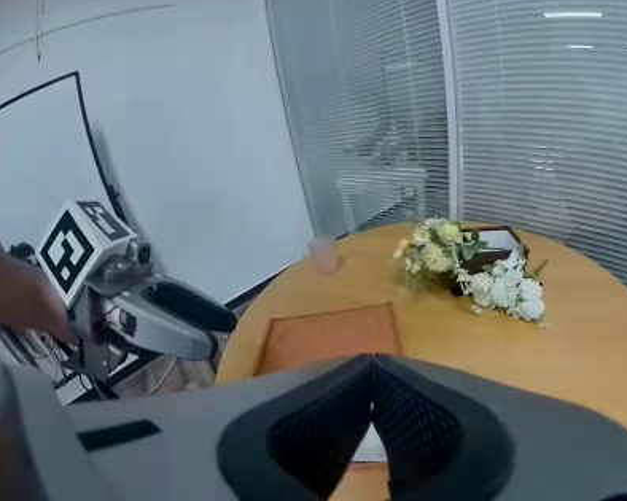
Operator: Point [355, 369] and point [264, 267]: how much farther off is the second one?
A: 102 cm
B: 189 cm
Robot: B
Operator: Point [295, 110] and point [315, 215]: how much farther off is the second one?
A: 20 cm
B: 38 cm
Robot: B
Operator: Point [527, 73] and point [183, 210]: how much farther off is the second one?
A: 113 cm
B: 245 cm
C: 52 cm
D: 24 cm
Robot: A
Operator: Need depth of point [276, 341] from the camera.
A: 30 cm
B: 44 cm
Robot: B
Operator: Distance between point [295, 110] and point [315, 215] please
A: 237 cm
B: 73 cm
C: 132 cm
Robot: B
